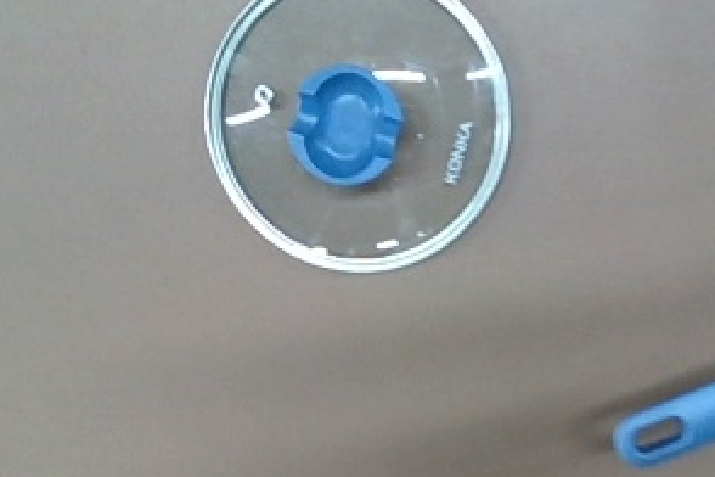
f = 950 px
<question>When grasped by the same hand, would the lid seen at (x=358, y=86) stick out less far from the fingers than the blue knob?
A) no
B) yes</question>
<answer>A) no</answer>
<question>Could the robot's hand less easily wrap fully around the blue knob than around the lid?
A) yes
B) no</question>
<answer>B) no</answer>
